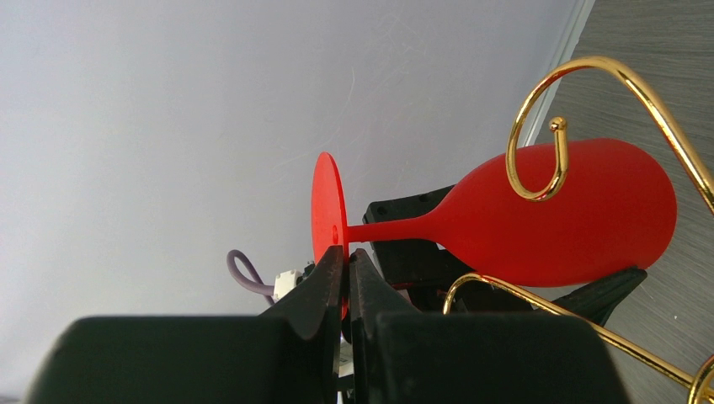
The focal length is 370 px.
Question: What is the distance between the camera and the spot at pixel (59, 39)?
Answer: It's 47 cm away.

Question: From the camera, how far is the spot at pixel (154, 113)?
Answer: Approximately 53 cm.

Question: depth of the spot at pixel (619, 106)
Answer: Estimated at 46 cm.

Question: Camera-to-spot at pixel (630, 284) range?
Answer: 18 cm, roughly.

Question: Based on this photo, what's the distance between the spot at pixel (658, 282) and the spot at pixel (630, 284)?
Answer: 29 cm

Question: Looking at this photo, what's the depth of the spot at pixel (169, 246)?
Answer: Depth: 63 cm.

Question: is the camera less than 80 cm away from the spot at pixel (658, 282)
True or false?
Answer: true

Question: What depth does the camera see the spot at pixel (312, 26) at?
Answer: About 52 cm.

